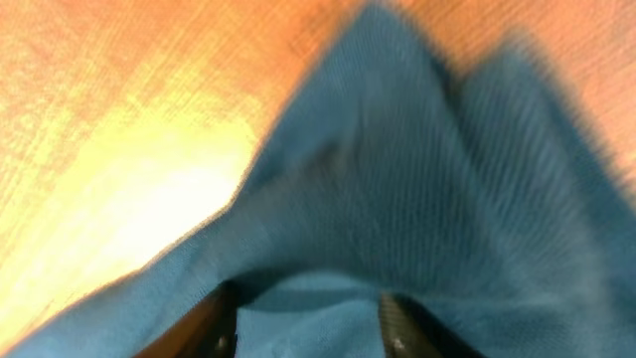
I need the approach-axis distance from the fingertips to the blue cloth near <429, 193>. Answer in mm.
19 mm
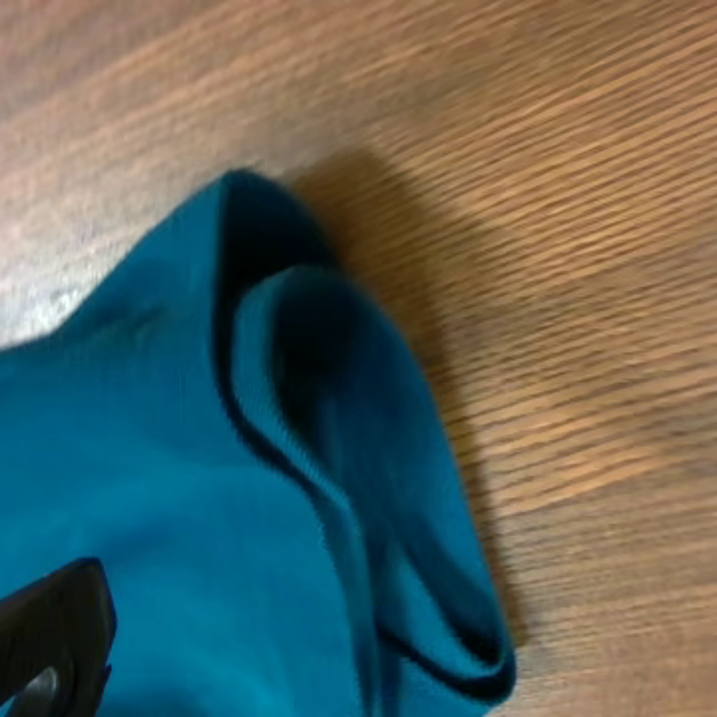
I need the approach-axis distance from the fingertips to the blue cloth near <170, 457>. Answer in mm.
69 mm
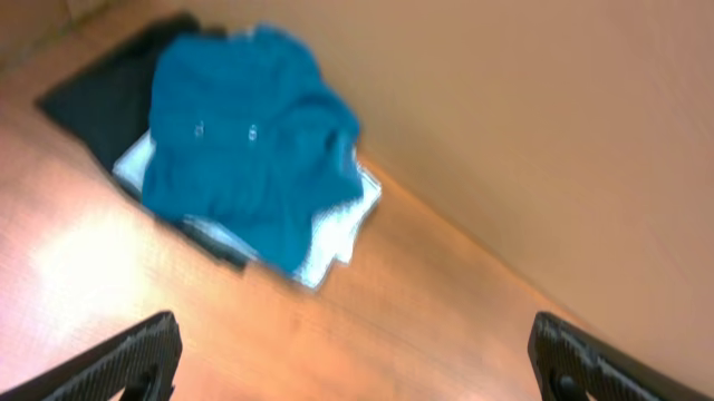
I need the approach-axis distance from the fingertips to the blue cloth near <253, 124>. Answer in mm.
371 mm
